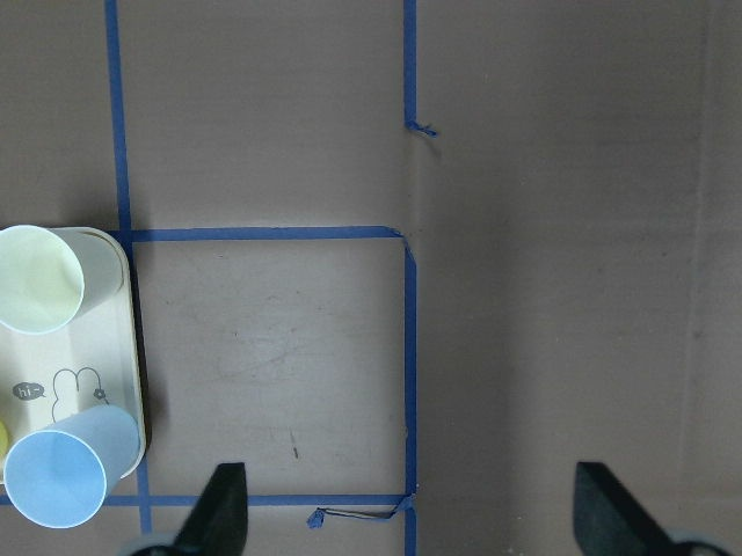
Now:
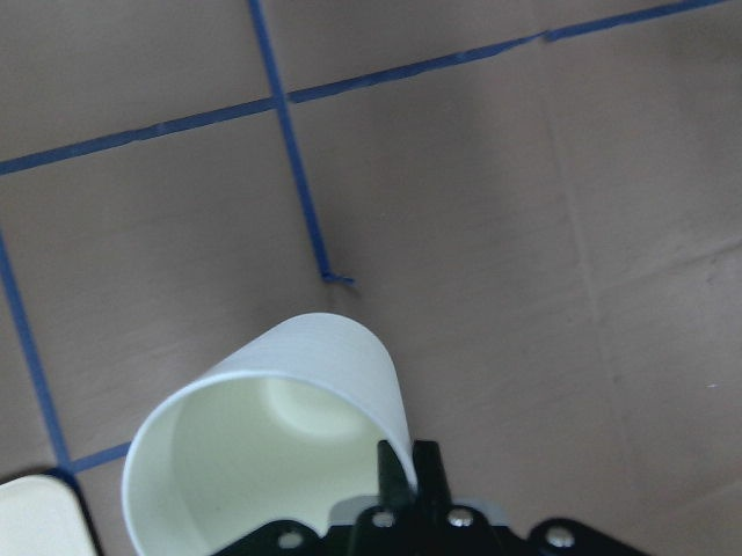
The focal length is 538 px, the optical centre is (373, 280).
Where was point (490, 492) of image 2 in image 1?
[514, 402]
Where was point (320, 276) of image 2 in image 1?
[404, 123]
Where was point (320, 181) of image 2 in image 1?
[435, 22]
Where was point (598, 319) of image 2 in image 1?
[697, 262]
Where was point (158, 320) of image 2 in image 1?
[239, 121]
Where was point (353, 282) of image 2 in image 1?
[436, 136]
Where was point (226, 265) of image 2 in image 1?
[316, 85]
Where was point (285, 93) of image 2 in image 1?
out of view
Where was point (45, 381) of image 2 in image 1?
[127, 149]
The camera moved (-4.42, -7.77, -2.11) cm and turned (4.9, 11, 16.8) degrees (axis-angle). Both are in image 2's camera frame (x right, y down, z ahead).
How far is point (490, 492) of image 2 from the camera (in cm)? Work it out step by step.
In image 1: (514, 402)
Lens distortion: small
With the camera's turn undone = (514, 402) rotated by (-4.9, -11, -16.8) degrees = (446, 415)
Parallax in y = 415 - 492 = -77 px
Pixels from centre = 415 - 280 = 135 px
Depth = (focal length * move down - pixels from centre * move ahead) / parallax = (538 * (-7.77) - 135 * (-2.11)) / (-77) = (-4180.26 - (-284.85)) / (-77) = -3895.41 / (-77) = 50.6 cm
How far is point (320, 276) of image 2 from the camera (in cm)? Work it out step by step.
In image 1: (404, 123)
Lens distortion: small
With the camera's turn undone = (404, 123) rotated by (-4.9, -11, -16.8) degrees = (262, 182)
Parallax in y = 182 - 276 = -94 px
Pixels from centre = 182 - 280 = -98 px
Depth = (focal length * move down - pixels from centre * move ahead) / parallax = (538 * (-7.77) - (-98) * (-2.11)) / (-94) = (-4180.26 - 206.78) / (-94) = -4387.04 / (-94) = 46.7 cm
